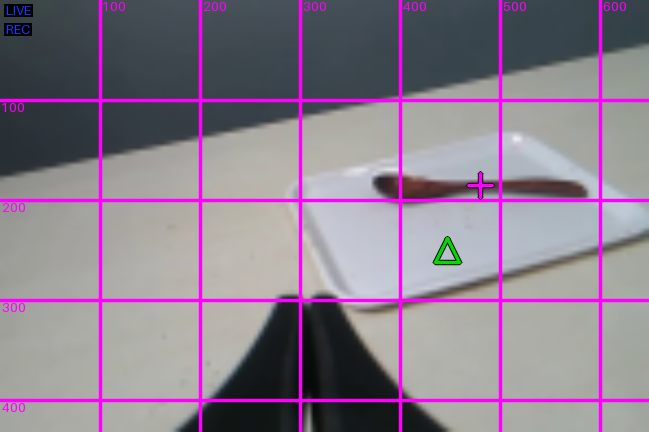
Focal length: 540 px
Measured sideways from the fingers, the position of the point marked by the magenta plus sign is 16.6 centimetres right.
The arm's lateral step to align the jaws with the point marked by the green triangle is 11.6 centimetres right.
